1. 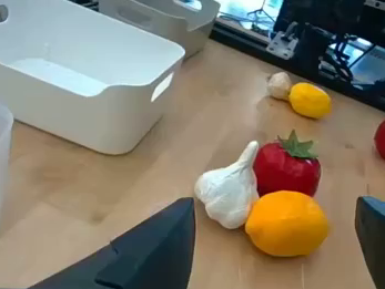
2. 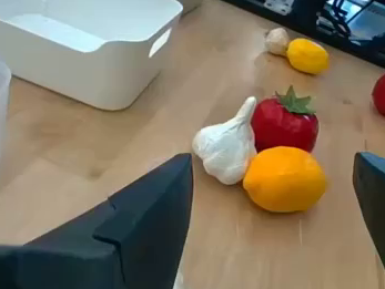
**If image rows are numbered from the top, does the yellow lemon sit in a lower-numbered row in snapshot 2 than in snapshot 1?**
yes

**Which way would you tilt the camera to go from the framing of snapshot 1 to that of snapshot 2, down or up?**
down

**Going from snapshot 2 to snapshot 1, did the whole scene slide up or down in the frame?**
down

